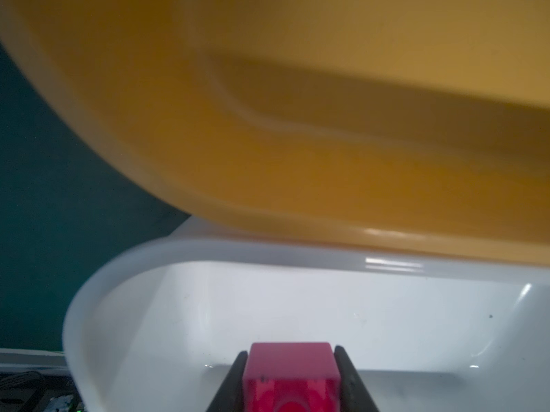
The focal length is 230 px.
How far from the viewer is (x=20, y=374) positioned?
0.581 feet

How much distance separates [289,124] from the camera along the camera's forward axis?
10.4 cm

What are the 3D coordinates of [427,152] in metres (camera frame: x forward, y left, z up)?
(0.106, -0.072, 0.023)

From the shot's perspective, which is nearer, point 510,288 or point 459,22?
point 459,22

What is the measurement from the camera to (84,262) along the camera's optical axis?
13.9 centimetres

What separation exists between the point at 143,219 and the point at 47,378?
165mm

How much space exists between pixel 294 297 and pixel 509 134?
0.435 ft

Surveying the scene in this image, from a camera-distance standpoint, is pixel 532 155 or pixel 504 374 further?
pixel 504 374

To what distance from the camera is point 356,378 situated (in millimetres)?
70

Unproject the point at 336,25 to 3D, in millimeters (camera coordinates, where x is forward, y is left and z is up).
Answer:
(91, -23, 63)

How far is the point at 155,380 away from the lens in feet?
0.380

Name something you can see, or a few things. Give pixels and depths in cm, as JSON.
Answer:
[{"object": "magenta brick", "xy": [290, 374], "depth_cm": 7.0}]

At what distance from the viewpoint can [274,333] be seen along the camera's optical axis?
0.500 ft

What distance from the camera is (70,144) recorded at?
0.113 meters

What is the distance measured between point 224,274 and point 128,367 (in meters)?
0.056

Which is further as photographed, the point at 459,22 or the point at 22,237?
the point at 22,237

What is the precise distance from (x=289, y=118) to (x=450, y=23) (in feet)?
0.224

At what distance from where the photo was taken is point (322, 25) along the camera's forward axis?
0.091 metres
